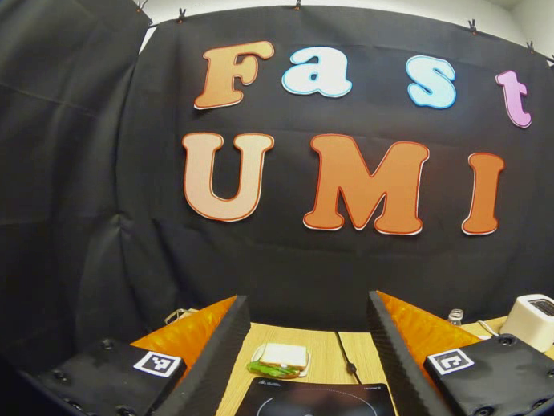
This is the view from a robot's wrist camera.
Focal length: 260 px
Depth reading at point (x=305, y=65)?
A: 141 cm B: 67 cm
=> B
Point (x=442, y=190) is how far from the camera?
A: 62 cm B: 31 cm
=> A
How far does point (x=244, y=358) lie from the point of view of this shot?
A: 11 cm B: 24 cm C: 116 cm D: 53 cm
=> D
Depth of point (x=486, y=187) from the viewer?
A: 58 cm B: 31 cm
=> A
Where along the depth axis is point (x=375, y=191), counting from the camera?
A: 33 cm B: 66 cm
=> B
